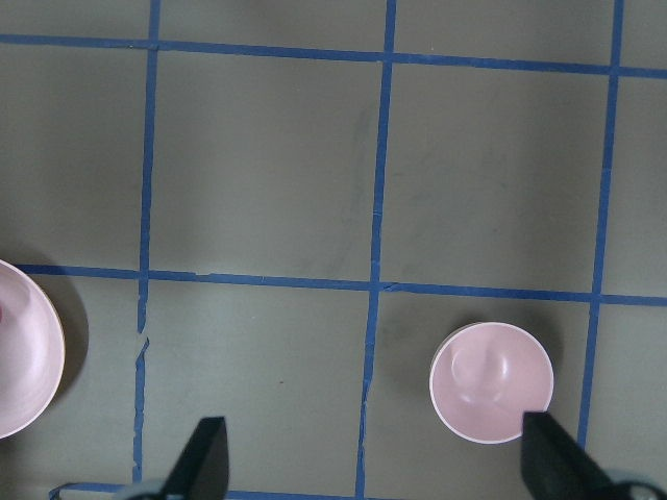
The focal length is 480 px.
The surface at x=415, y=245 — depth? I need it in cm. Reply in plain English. 51.1 cm or so.
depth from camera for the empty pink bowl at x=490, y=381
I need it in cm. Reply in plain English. Looks like 51.8 cm.
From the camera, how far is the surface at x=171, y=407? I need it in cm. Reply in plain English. The camera is 52.0 cm from the surface at x=171, y=407.
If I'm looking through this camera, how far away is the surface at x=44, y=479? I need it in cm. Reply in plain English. Maybe 52.3 cm.
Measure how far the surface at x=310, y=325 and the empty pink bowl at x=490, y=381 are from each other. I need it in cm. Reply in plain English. My estimate is 20.2 cm.
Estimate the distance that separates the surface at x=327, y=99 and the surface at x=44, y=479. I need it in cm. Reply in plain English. Looks like 51.1 cm.
